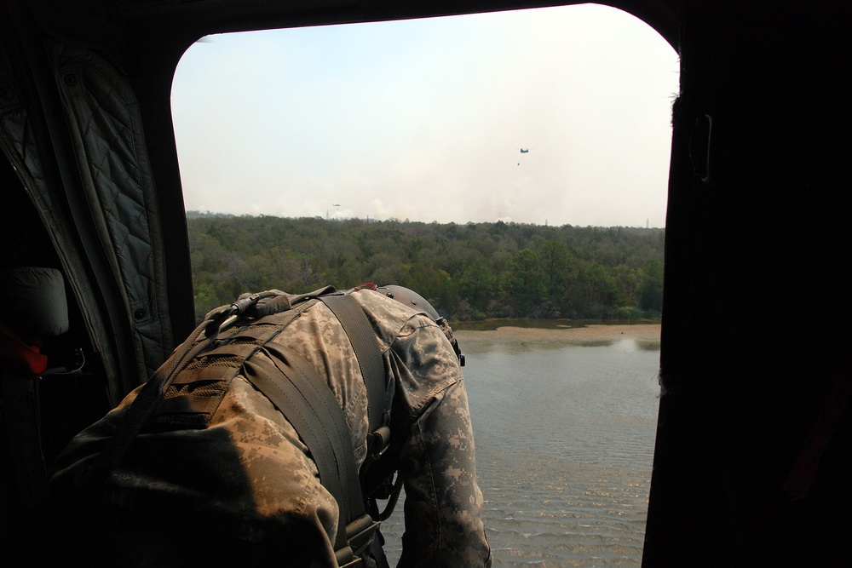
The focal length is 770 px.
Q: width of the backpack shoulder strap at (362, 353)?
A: 0.04 meters.
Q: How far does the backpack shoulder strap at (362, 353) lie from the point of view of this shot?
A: 1.45 meters.
